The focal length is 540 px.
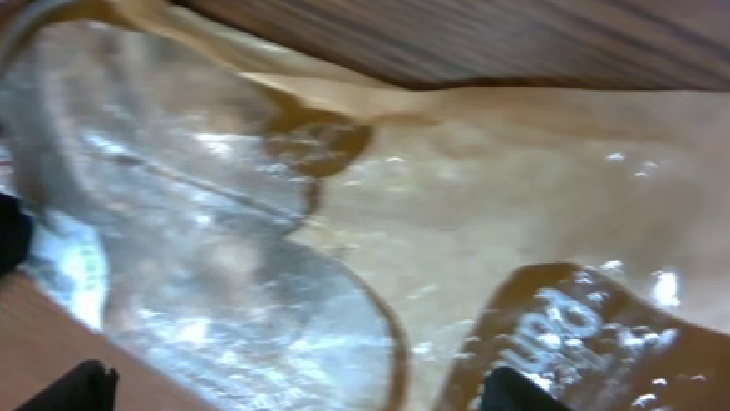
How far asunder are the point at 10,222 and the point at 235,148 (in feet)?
0.235

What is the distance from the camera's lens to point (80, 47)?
0.115 m

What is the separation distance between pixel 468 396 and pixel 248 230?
7.2 cm

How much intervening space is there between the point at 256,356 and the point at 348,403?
0.029 metres

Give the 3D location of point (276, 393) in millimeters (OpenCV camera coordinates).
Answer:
(-26, 56, 159)

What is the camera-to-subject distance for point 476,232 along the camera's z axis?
4.94 inches

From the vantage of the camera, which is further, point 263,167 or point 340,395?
point 340,395

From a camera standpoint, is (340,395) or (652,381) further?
(340,395)

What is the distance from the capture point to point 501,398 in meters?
0.090

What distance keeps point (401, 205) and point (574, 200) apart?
0.037m

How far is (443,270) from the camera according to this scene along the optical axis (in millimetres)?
131

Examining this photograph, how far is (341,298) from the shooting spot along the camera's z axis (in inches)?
5.52

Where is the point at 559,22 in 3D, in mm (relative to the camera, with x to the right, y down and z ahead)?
(41, -39, 117)

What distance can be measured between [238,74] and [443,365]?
3.50 inches

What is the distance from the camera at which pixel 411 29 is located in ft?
0.418

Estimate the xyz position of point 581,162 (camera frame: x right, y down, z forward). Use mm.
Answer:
(46, -9, 120)

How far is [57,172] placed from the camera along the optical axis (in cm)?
13.0

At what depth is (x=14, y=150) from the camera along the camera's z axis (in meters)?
0.134

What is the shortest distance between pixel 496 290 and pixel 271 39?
0.085 m

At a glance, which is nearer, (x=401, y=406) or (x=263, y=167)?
(x=263, y=167)

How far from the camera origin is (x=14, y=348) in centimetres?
23.9
